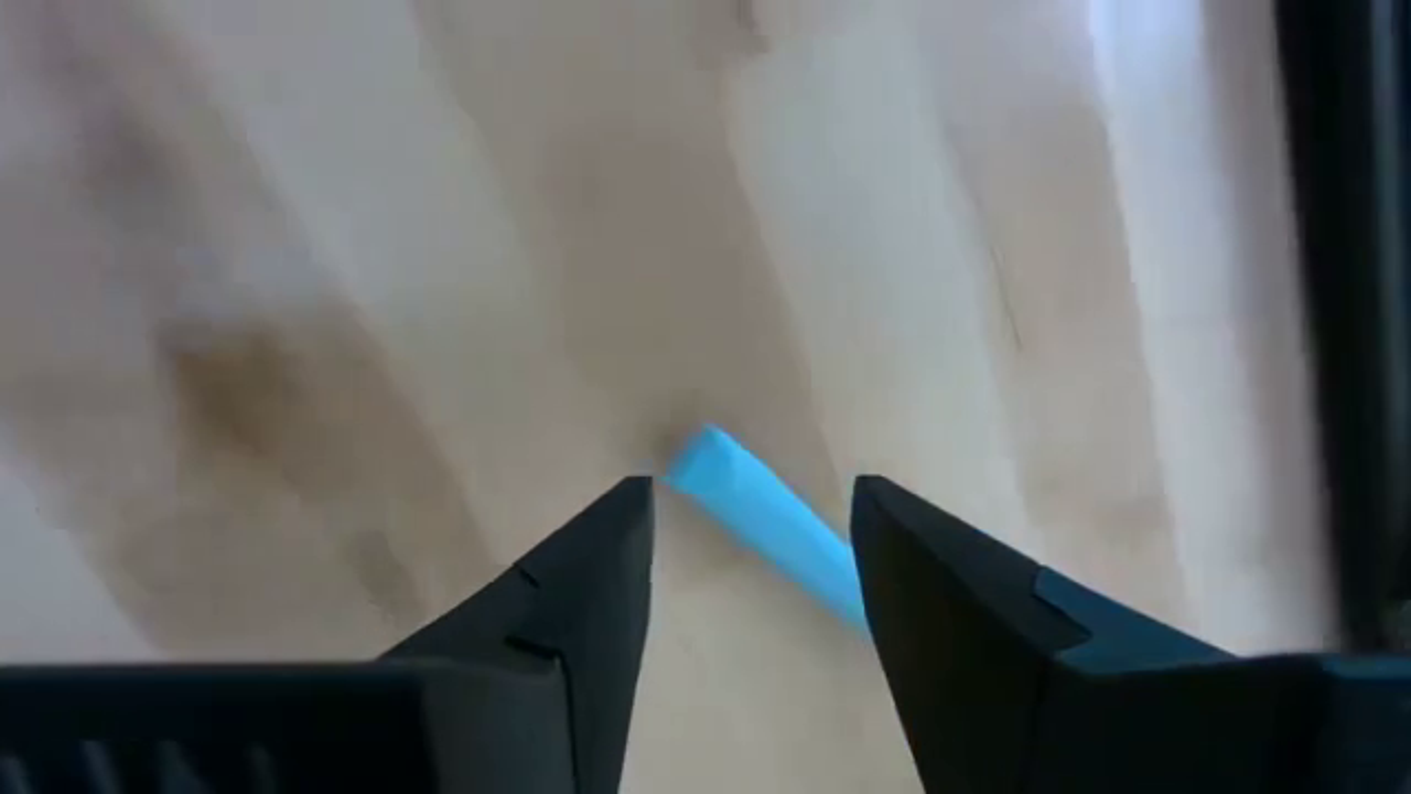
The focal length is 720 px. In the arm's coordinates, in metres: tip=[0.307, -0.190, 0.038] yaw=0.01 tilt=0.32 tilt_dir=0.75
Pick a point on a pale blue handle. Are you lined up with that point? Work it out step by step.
Pale blue handle: at (717, 473)
Spot straight below the gripper: (704, 453)
Gap right in the image: about 0.003 m
Gap up in the image: about -0.004 m
Image right, in the arm's axes = (cos(yaw), sin(yaw)) = (cos(0.01), sin(0.01)) = (1.000, 0.010)
Image up, in the arm's axes = (-sin(yaw), cos(yaw)) = (-0.010, 1.000)
Move = gap right * image right + gap up * image up = 0.003 * (1.000, 0.010) + (-0.004) * (-0.010, 1.000) = (0.003, -0.004) m
Goal = tip + move = (0.307, -0.190) + (0.003, -0.004) = (0.310, -0.194) m
Distance to move = sqrt(0.003^2 + (-0.004)^2) = 0.005 m
Lined up (within 0.02 m)? 0.005 < 0.02, so yes
